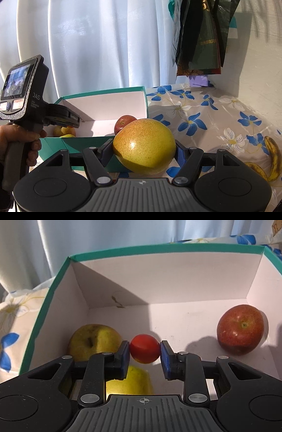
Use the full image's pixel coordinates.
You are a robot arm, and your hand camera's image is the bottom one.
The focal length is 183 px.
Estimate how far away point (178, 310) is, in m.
0.283
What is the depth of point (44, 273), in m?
0.380
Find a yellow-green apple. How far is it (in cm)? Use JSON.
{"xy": [92, 339], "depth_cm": 19.1}
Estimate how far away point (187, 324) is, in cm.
26.3
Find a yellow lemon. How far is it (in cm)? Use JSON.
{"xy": [131, 380], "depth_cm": 15.7}
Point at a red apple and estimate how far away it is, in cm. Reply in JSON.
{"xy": [241, 332], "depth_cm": 19.5}
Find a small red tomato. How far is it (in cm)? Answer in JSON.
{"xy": [144, 347], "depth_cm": 13.0}
